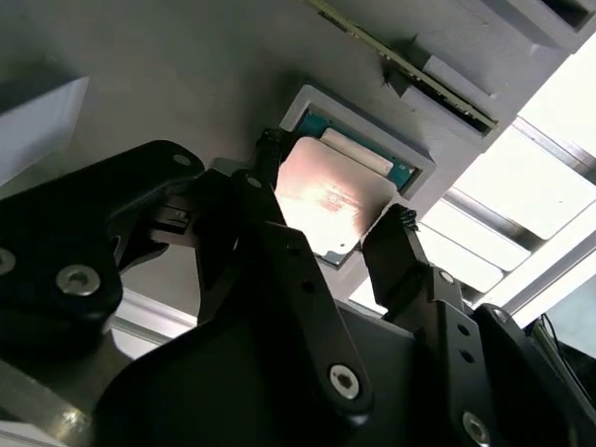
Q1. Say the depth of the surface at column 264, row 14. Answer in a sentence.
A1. Measured from the camera, the surface at column 264, row 14 is 0.127 meters away.

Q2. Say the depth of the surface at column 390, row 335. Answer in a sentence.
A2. Measured from the camera, the surface at column 390, row 335 is 0.087 meters away.

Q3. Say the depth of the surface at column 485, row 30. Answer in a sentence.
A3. Measured from the camera, the surface at column 485, row 30 is 0.127 meters away.

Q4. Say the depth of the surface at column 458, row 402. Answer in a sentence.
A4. Measured from the camera, the surface at column 458, row 402 is 0.070 meters away.

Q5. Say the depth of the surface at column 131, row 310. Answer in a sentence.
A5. Measured from the camera, the surface at column 131, row 310 is 0.215 meters away.

